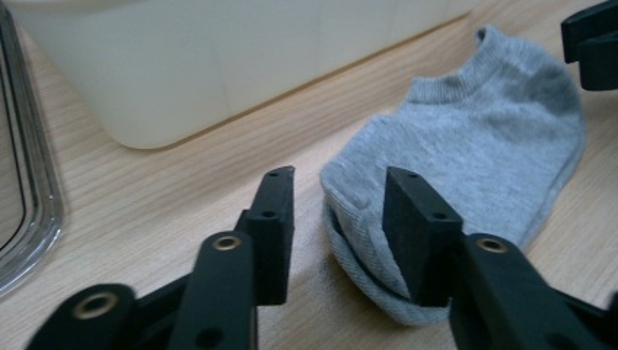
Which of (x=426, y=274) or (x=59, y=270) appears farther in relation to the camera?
(x=59, y=270)

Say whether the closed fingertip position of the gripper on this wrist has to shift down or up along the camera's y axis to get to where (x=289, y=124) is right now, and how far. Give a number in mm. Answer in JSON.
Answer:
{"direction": "up", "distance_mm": 29}

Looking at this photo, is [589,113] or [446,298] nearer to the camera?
[446,298]

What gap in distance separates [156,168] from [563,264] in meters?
0.179

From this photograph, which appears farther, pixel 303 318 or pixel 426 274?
pixel 303 318

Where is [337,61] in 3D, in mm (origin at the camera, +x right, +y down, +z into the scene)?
(17, -68, 189)

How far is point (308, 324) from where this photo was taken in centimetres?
10.9

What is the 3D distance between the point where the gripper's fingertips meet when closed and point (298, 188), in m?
0.037

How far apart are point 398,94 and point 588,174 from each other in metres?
0.101

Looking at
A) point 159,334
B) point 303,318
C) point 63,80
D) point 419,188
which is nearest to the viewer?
point 159,334

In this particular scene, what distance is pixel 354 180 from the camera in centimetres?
11.3

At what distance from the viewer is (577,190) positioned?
0.470ft

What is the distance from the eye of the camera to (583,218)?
0.441 feet

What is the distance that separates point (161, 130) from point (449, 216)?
13.2 cm

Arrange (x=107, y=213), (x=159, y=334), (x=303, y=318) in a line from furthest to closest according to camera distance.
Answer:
(x=107, y=213)
(x=303, y=318)
(x=159, y=334)

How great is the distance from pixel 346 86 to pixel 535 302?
0.161 m

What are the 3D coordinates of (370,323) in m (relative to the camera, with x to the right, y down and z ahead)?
(0.021, 0.051, 0.108)

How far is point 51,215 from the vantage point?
5.26 inches

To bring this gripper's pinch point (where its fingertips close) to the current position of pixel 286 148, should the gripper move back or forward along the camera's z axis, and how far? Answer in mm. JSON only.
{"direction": "forward", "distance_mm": 50}

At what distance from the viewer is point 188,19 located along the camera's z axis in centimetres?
12.1

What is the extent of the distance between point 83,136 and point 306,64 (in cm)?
12.6

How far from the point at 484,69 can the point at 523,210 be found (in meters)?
0.082

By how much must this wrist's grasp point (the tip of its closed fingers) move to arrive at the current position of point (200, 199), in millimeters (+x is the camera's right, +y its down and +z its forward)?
(-59, 9, 30)

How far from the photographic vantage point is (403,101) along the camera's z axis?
0.576 ft

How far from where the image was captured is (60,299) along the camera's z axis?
11.5 centimetres

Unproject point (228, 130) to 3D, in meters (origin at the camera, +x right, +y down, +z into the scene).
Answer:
(-0.043, -0.024, 0.169)

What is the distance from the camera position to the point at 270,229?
74 mm
